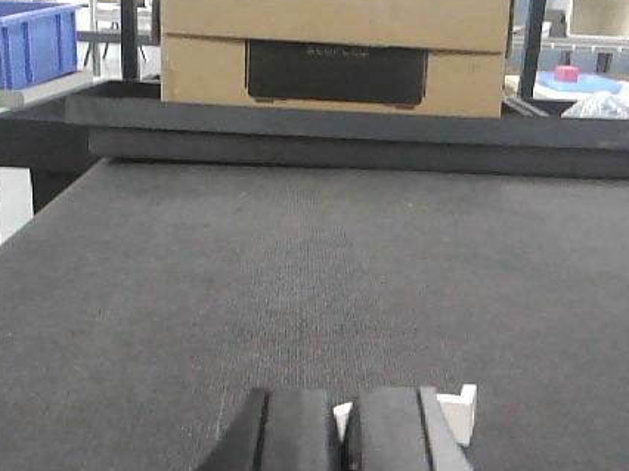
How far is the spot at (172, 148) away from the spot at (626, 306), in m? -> 0.593 metres
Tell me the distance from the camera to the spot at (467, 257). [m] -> 0.667 metres
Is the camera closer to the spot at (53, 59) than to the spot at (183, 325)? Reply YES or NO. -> NO
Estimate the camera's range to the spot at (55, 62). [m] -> 1.648 metres
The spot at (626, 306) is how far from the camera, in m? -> 0.579 metres
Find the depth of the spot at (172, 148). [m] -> 0.947 metres
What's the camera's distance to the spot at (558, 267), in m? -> 0.652 metres
